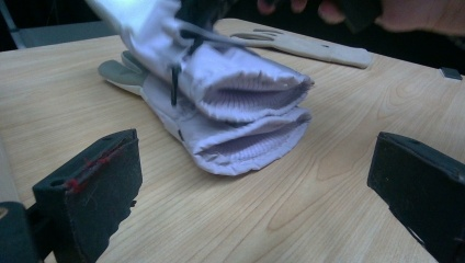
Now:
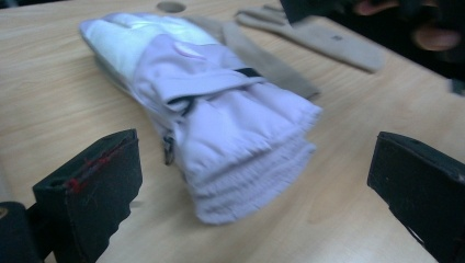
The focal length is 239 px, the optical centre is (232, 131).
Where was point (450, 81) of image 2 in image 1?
[440, 70]
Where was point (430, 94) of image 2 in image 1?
[423, 79]
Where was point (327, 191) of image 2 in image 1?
[332, 154]
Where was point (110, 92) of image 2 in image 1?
[113, 94]
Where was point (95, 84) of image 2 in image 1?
[100, 90]
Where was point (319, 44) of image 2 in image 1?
[308, 50]
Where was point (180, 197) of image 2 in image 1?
[179, 165]
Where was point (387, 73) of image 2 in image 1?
[378, 68]
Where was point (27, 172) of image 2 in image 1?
[30, 153]
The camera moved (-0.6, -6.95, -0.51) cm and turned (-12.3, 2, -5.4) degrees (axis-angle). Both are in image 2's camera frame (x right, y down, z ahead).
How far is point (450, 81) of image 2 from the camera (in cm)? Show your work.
Same point in image 1: (440, 70)
Lens distortion: small
With the camera's turn undone = (440, 70) rotated by (12.3, -2, 5.4) degrees = (447, 35)
Shift in y = 35 − 81 = -46 px
Pixels from centre = 35 − 131 = -96 px
Depth = (focal length × move down − pixels from centre × move ahead) / shift = (239 × (-6.95) − (-96) × (-0.51)) / (-46) = (-1661.05 − 48.96) / (-46) = -1710.01 / (-46) = 37.2 cm
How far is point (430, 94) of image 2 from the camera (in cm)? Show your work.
Same point in image 1: (423, 79)
Lens distortion: small
With the camera's turn undone = (423, 79) rotated by (12.3, -2, 5.4) degrees = (428, 43)
Shift in y = 43 − 94 = -51 px
Pixels from centre = 43 − 131 = -88 px
Depth = (focal length × move down − pixels from centre × move ahead) / shift = (239 × (-6.95) − (-88) × (-0.51)) / (-51) = (-1661.05 − 44.88) / (-51) = -1705.93 / (-51) = 33.4 cm
